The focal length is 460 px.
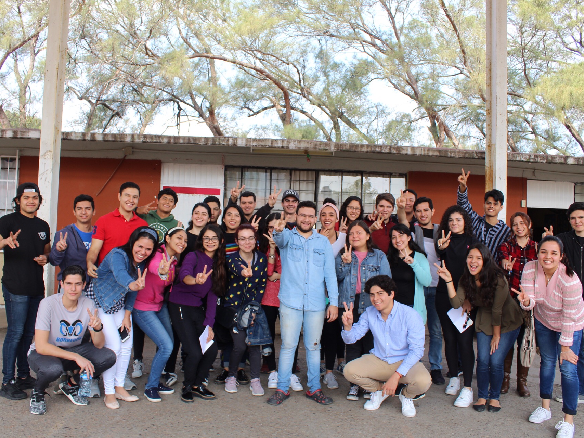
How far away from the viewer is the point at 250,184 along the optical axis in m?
7.71

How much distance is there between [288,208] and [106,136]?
330 centimetres

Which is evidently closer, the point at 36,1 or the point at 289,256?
the point at 289,256

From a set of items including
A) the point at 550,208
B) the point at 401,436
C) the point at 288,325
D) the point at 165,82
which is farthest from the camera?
the point at 165,82

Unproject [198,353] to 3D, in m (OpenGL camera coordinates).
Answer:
(-0.79, -1.14, -3.84)

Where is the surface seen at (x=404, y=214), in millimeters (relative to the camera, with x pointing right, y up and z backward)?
(1273, 52, -5152)

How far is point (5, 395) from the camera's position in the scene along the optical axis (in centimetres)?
383

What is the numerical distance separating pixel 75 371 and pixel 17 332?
62 cm

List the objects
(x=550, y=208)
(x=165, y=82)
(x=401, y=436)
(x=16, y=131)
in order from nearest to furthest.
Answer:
1. (x=401, y=436)
2. (x=16, y=131)
3. (x=550, y=208)
4. (x=165, y=82)

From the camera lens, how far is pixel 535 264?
12.4 ft

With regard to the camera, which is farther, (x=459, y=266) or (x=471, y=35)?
(x=471, y=35)

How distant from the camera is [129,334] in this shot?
388 centimetres

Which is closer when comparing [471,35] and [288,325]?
[288,325]

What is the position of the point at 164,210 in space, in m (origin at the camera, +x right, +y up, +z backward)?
(-1.37, 0.09, -4.90)

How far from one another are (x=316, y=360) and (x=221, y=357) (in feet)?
3.51

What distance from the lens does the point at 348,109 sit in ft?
50.1

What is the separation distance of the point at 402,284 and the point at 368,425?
132cm

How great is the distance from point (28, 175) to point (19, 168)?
172 mm

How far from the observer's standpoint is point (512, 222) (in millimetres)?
4270

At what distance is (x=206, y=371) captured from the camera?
3.93m

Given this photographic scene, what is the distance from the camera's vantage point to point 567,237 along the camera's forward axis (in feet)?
13.7

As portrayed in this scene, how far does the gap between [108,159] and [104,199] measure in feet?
2.18

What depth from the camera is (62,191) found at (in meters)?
7.42
